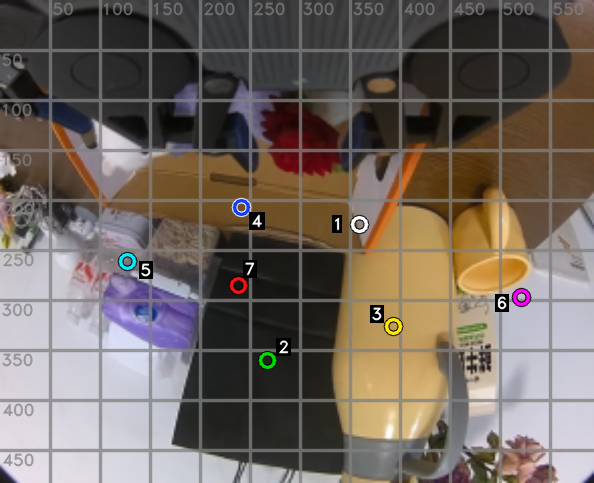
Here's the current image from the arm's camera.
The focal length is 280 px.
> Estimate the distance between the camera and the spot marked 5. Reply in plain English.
Measured from the camera, the spot marked 5 is 17.4 inches away.
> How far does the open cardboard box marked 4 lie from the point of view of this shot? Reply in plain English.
The open cardboard box marked 4 appears at a camera distance of 11.8 inches.
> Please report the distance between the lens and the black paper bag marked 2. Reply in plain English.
Along the camera's viewing axis, the black paper bag marked 2 is 13.3 inches out.
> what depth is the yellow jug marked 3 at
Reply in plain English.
Along the camera's viewing axis, the yellow jug marked 3 is 9.2 inches out.
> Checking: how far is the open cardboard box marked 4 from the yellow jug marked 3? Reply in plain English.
Measured point to point, the open cardboard box marked 4 and the yellow jug marked 3 are 7.9 inches apart.
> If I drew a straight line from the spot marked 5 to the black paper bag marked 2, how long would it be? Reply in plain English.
Between the spot marked 5 and the black paper bag marked 2, the distance is 12.5 inches.
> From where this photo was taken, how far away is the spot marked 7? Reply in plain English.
Relative to the camera, the spot marked 7 sits at a depth of 15.0 inches.
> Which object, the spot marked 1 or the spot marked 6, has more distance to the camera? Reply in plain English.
Comparing the spot marked 1 with the spot marked 6, the object at greater depth is the spot marked 6.
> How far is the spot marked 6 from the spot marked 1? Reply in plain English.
The spot marked 1 lies at a distance from the spot marked 6 of about 24.4 inches.
